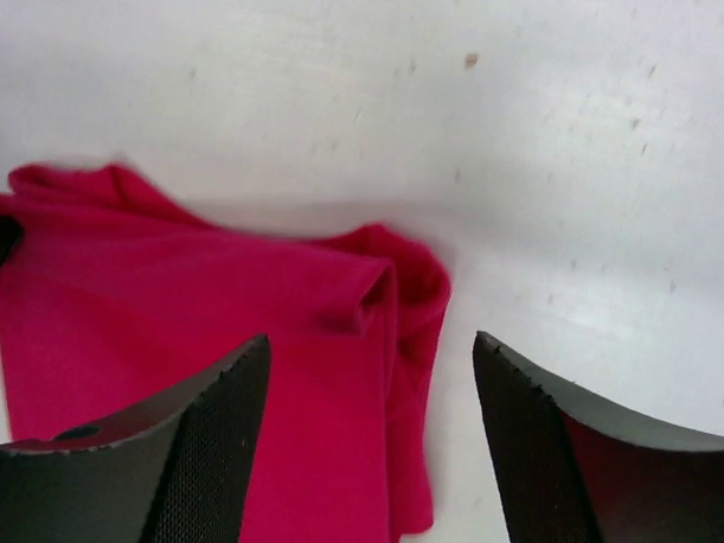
**Question:** Tell me which of the spot at (564, 171) and the spot at (696, 486) sits nearer to the lens.
**Answer:** The spot at (696, 486) is closer to the camera.

**Question:** Tell me how far it is between the spot at (696, 486) and the spot at (564, 171).
**Answer:** Straight line: 6.8 inches.

**Question:** i need the depth for the spot at (621, 505)
**Answer:** 2.4 inches, roughly.

**Question:** Camera-to-spot at (217, 320) range?
**Answer:** About 9.1 inches from the camera.

**Question:** Say whether the spot at (234, 167) sits closer to the lens than the spot at (114, 500) does. (Y/N)
**Answer:** N

